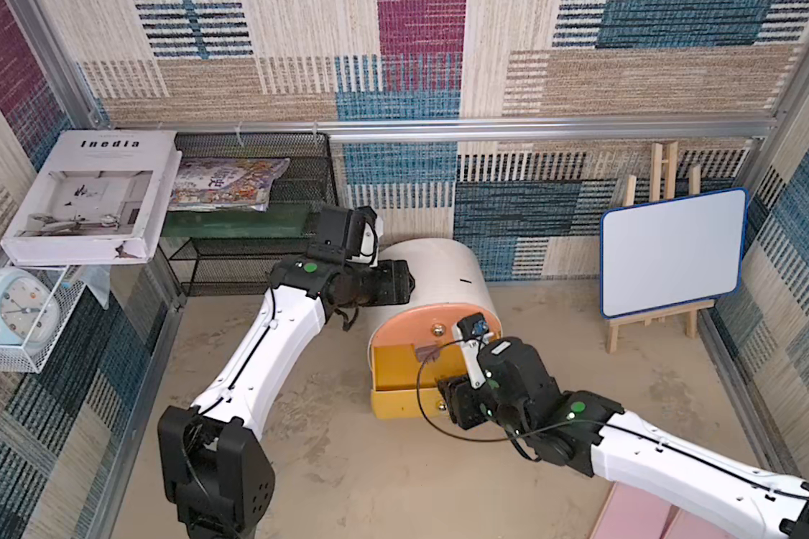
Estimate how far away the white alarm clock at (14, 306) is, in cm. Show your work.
True span ≈ 9.7 cm
Edge pixels: (14, 266), (14, 346)
Span in the image = 346 - 266 = 80 px
Focal length ≈ 550 px
Distance from the camera = focal length · true span / span in the image = 550 · 9.7 / 80 = 66.7 cm
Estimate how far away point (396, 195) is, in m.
1.097
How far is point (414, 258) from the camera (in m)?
0.967
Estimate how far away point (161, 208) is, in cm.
81.6
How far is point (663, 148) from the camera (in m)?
0.971
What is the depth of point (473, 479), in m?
0.943
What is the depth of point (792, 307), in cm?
96.0
